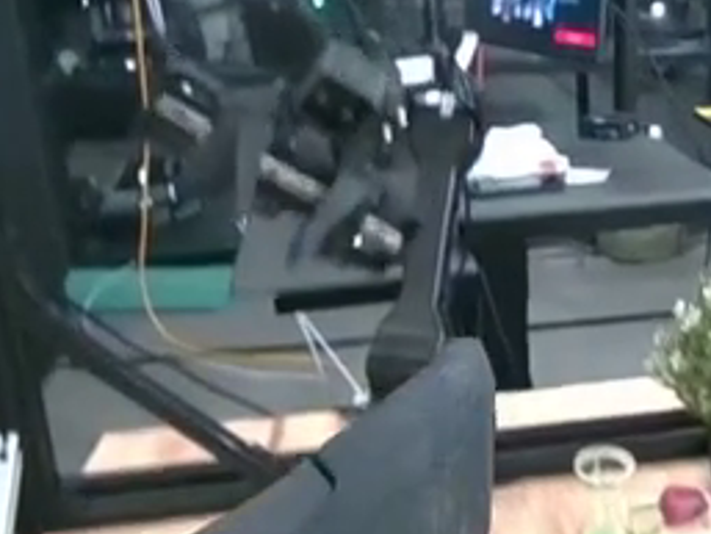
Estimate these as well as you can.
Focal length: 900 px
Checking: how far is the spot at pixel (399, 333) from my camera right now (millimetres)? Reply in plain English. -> From the viewpoint of this photo, the spot at pixel (399, 333) is 894 mm away.
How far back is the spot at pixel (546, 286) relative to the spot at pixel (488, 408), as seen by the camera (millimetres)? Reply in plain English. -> The spot at pixel (546, 286) sits deeper in the scene than the spot at pixel (488, 408), by 3534 mm.
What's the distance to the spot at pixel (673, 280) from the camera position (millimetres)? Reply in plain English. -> The spot at pixel (673, 280) is at a depth of 3506 mm.
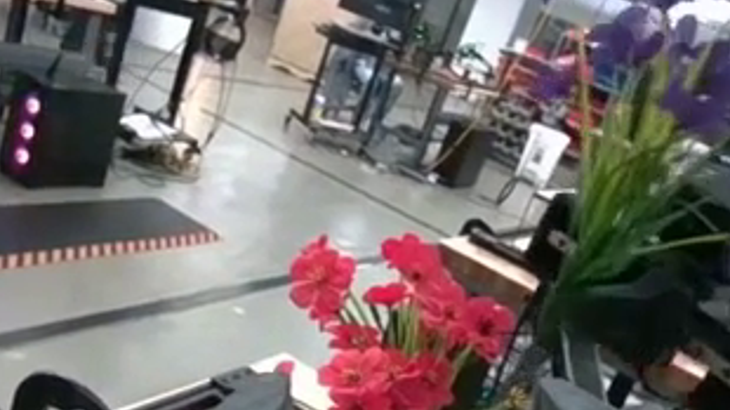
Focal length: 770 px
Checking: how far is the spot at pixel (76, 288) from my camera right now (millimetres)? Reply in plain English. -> From the viewpoint of this photo, the spot at pixel (76, 288) is 2637 mm away.
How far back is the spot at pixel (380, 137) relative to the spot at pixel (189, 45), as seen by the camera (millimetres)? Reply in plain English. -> The spot at pixel (380, 137) sits deeper in the scene than the spot at pixel (189, 45), by 1483 mm.
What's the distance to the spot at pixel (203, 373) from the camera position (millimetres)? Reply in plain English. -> The spot at pixel (203, 373) is at a depth of 2406 mm.
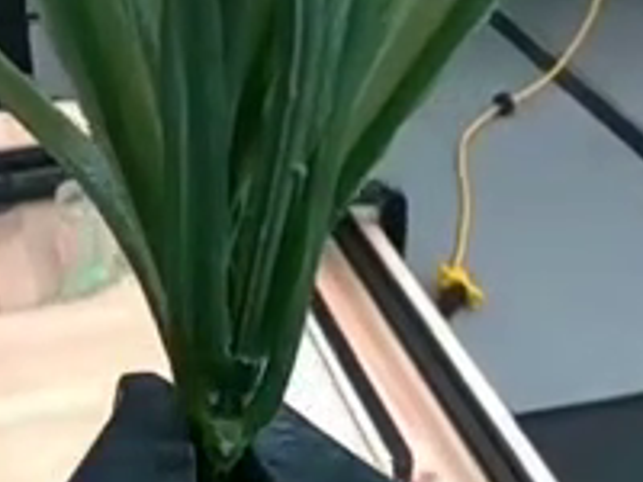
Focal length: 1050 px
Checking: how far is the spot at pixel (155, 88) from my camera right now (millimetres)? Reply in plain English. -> From the viewpoint of this photo, the spot at pixel (155, 88) is 87 mm away.
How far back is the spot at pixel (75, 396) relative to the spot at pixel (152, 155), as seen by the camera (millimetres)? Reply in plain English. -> The spot at pixel (75, 396) sits deeper in the scene than the spot at pixel (152, 155), by 482 mm.
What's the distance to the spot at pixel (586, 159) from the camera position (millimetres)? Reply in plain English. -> The spot at pixel (586, 159) is at a depth of 2647 mm.
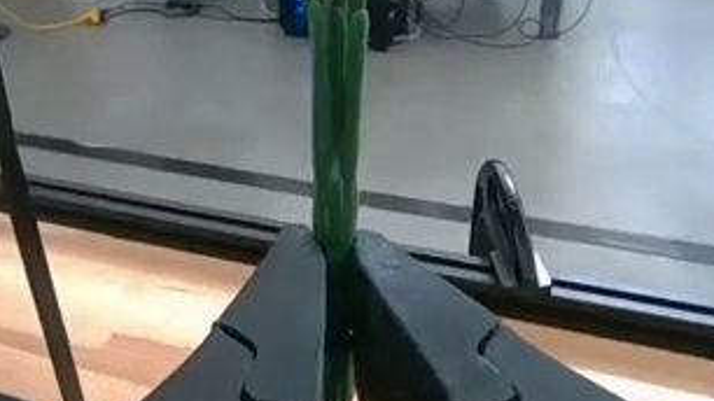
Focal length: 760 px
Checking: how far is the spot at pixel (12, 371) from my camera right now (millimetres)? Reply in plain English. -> From the viewpoint of this photo, the spot at pixel (12, 371) is 347 mm away.
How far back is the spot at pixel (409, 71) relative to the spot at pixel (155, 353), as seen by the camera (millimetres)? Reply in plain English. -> The spot at pixel (409, 71) sits deeper in the scene than the spot at pixel (155, 353), by 2239 mm.
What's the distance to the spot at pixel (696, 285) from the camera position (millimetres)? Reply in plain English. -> The spot at pixel (696, 285) is at a depth of 1689 mm.
